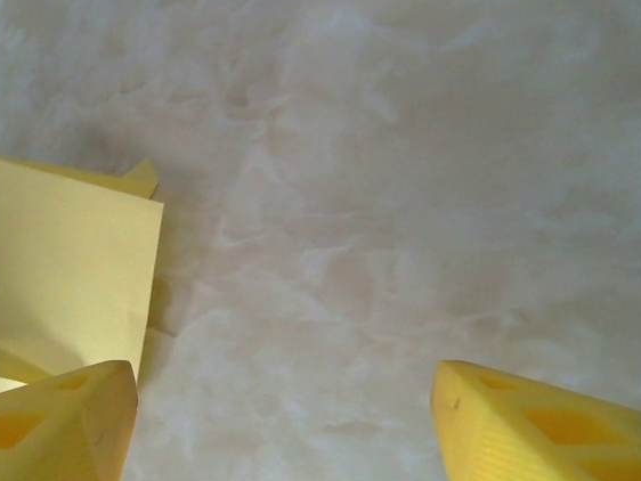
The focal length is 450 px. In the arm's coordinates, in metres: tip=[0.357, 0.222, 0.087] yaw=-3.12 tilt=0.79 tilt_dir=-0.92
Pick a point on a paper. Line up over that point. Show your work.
Paper: at (72, 233)
Spot straight below the gripper: (394, 343)
Offset right in the image ≈ -0.138 m
Offset up in the image ≈ 0.045 m
Image right, in the arm's axes = (cos(yaw), sin(yaw)) = (cos(-3.12), sin(-3.12)) = (-1.000, -0.022)
Image up, in the arm's axes = (-sin(yaw), cos(yaw)) = (0.022, -1.000)
Move = offset right * image right + offset up * image up = -0.138 * (-1.000, -0.022) + 0.045 * (0.022, -1.000) = (0.139, -0.042) m
New position = tip + move = (0.357, 0.222) + (0.139, -0.042) = (0.496, 0.180) m
Distance to move = sqrt(0.139^2 + (-0.042)^2) = 0.145 m
Lined up to begin with (within 0.02 m)? 0.145 >= 0.02, so no
